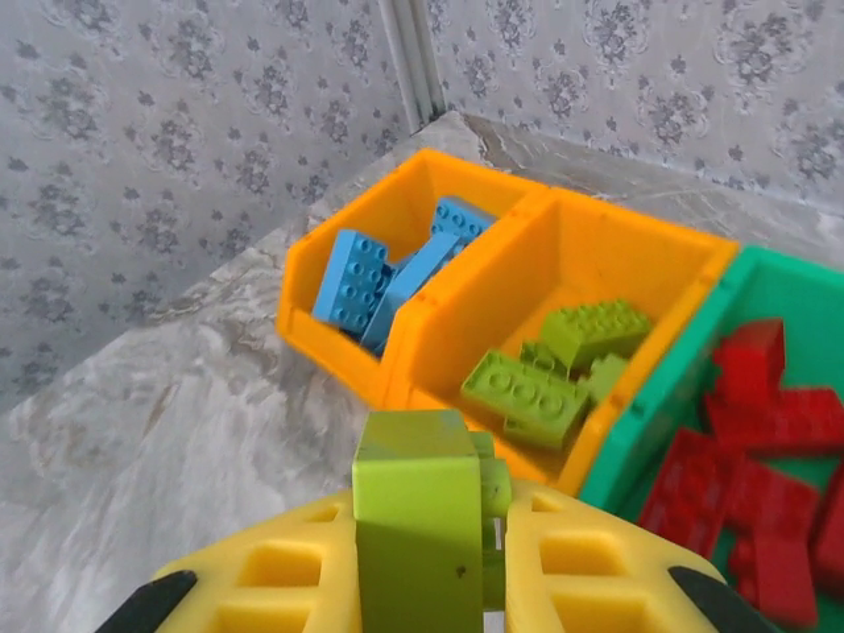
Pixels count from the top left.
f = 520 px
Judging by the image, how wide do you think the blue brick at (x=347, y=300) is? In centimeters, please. Approximately 3.8 cm
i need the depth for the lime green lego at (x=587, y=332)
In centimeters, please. Approximately 29.6 cm
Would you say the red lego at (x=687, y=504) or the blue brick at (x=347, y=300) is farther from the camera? The blue brick
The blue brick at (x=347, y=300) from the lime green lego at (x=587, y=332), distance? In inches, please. Approximately 6.1 in
